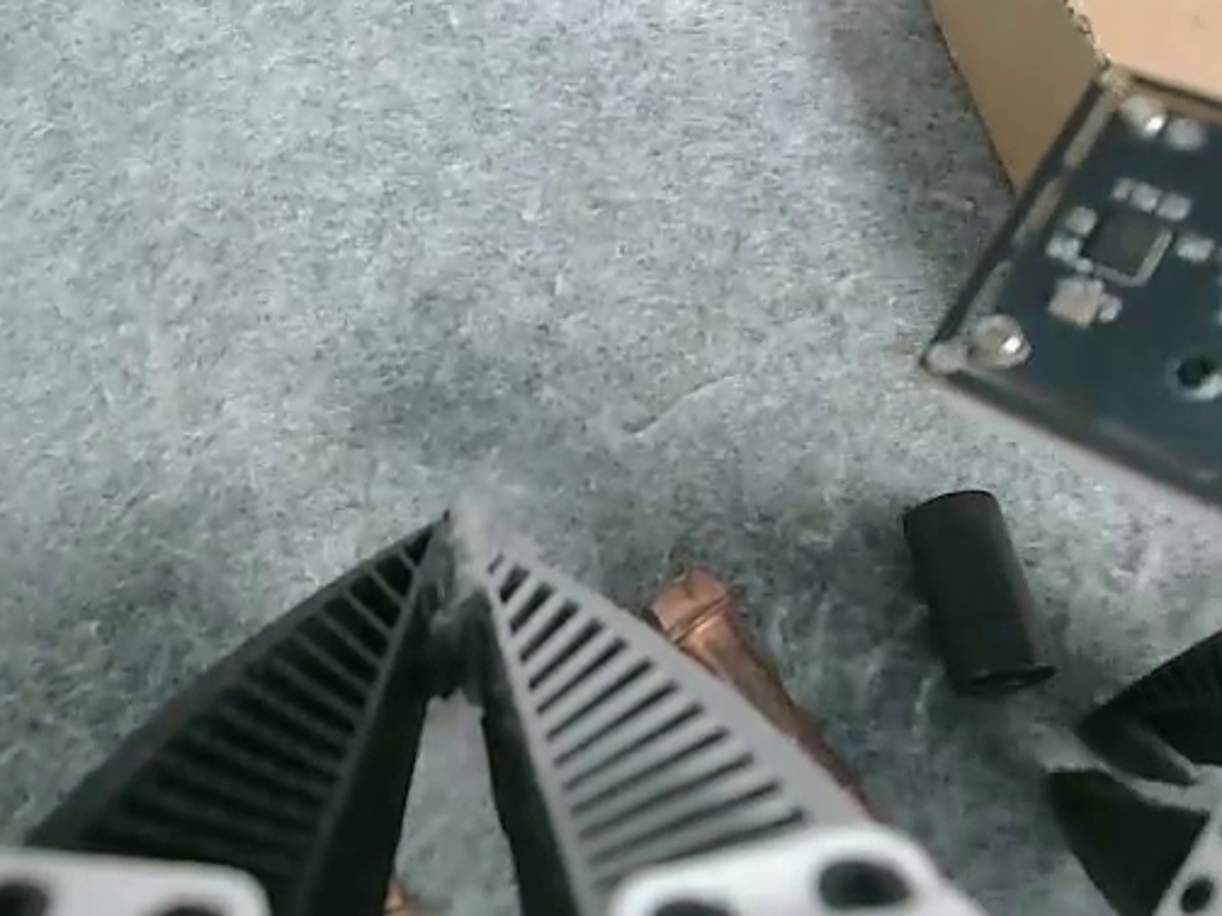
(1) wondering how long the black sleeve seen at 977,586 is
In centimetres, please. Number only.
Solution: 3.6
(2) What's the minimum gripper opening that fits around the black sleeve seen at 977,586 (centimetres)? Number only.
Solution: 1.8
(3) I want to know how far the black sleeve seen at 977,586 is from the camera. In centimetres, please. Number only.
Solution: 19.9
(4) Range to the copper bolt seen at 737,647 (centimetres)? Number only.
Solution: 19.6
